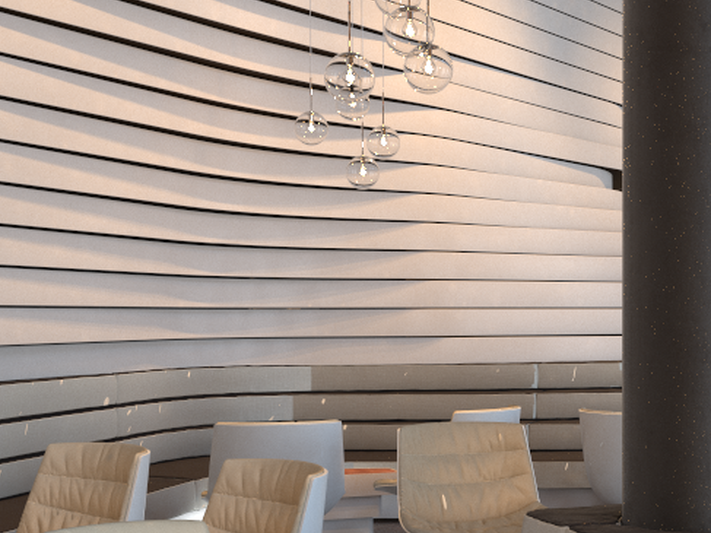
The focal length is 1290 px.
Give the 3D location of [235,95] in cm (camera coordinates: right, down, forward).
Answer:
(-63, -91, 709)

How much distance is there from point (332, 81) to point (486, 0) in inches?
180

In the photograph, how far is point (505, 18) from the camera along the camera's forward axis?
8.82m

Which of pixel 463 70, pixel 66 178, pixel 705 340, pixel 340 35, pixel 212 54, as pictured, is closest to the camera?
pixel 705 340

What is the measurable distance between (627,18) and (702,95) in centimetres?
30

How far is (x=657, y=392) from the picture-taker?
2942 millimetres

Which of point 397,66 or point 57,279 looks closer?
point 57,279

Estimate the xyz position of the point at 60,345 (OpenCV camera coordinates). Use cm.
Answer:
(-147, 40, 664)

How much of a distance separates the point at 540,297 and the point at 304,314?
157cm

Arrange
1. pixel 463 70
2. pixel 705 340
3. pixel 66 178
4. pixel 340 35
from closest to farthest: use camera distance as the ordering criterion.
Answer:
pixel 705 340 → pixel 66 178 → pixel 340 35 → pixel 463 70

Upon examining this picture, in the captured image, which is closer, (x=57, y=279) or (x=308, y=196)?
(x=57, y=279)

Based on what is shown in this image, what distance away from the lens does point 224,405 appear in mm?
7842

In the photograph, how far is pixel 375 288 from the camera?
8.06m

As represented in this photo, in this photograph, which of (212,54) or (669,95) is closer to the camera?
(669,95)

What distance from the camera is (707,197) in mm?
2906

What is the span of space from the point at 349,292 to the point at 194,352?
102cm

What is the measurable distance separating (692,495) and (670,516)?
72 mm

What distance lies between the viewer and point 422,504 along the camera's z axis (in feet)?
17.0

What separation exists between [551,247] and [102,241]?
3260mm

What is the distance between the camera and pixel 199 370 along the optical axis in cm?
774

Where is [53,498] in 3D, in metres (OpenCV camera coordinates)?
(-1.07, 0.83, 4.68)

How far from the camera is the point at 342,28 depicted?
7.51 meters

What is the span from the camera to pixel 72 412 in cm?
665
